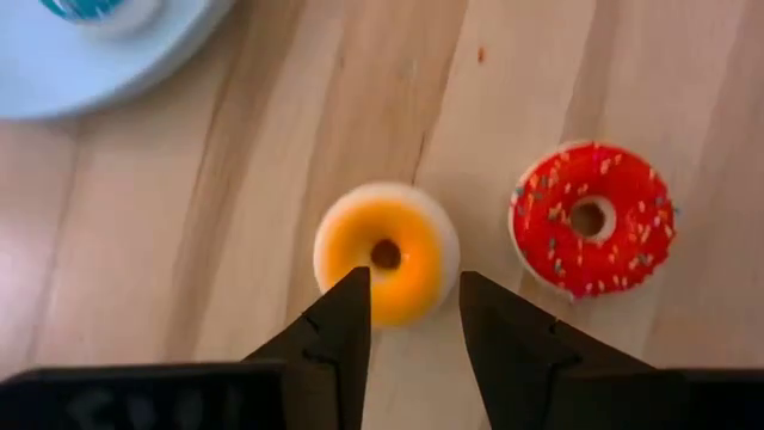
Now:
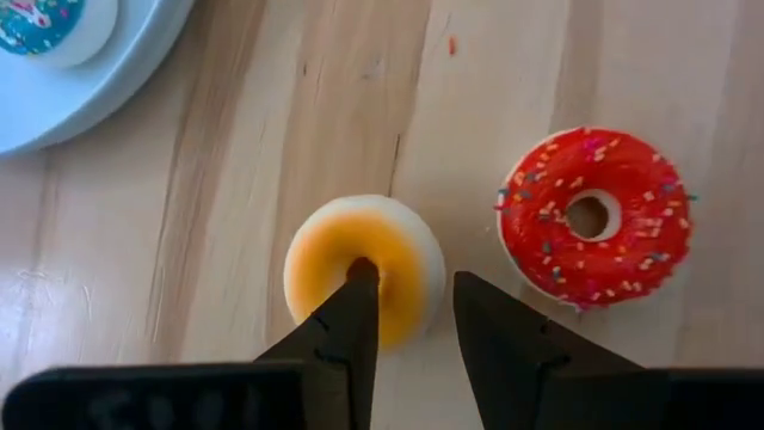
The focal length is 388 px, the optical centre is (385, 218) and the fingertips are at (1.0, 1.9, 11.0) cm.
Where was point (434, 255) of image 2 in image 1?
[450, 241]
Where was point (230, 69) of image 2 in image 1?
[270, 55]
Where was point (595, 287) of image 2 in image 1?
[589, 279]
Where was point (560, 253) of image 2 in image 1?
[562, 250]
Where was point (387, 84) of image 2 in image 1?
[418, 84]
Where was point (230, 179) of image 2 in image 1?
[263, 157]
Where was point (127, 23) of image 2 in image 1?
out of view
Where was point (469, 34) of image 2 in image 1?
[497, 45]
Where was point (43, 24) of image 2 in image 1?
out of view
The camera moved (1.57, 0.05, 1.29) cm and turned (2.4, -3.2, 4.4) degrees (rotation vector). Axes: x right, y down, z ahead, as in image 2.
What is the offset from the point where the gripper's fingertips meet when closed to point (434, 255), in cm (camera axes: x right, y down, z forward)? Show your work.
Same point in image 1: (450, 241)
Lens distortion: small
With the camera's turn undone = (450, 241) rotated by (-2.4, 3.2, -4.4) degrees = (475, 252)
Shift in x = 475 - 434 = 41 px
Pixels from centre = 475 - 385 = 90 px
Depth = (focal length · move right - pixels from centre · move ahead) / shift = (388 · 1.57 - 90 · 1.29) / 41 = (609.16 - 116.1) / 41 = 493.06 / 41 = 12.0 cm
Right of the camera = (x - centre x) · depth / focal length = (434 - 385) · 12.0 / 388 = 1.5 cm
Down from the camera = (y - centre y) · depth / focal length = (255 - 218) · 12.0 / 388 = 1.1 cm
Offset = (right, down, depth) - fingertips = (1.5, 1.1, 12.0) - (1.0, 1.9, 11.0) = (0.5, -0.8, 1.0) cm
If I closed now, would that point be between the fingertips? maybe
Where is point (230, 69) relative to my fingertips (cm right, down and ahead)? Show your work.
Same point in image 1: (270, 55)
Lens distortion: small
With the camera's turn undone = (270, 55) rotated by (-2.4, 3.2, -4.4) degrees = (284, 84)
Shift in x = 284 - 230 = 54 px
Pixels from centre = 284 - 385 = -101 px
Depth = (focal length · move right - pixels from centre · move ahead) / shift = (388 · 1.57 - (-101) · 1.29) / 54 = (609.16 - (-130.29)) / 54 = 739.45 / 54 = 13.7 cm
Right of the camera = (x - centre x) · depth / focal length = (230 - 385) · 13.7 / 388 = -5.5 cm
Down from the camera = (y - centre y) · depth / focal length = (69 - 218) · 13.7 / 388 = -5.3 cm
Offset = (right, down, depth) - fingertips = (-5.5, -5.3, 13.7) - (1.0, 1.9, 11.0) = (-6.5, -7.2, 2.7) cm
If I closed now, would that point be between the fingertips? no
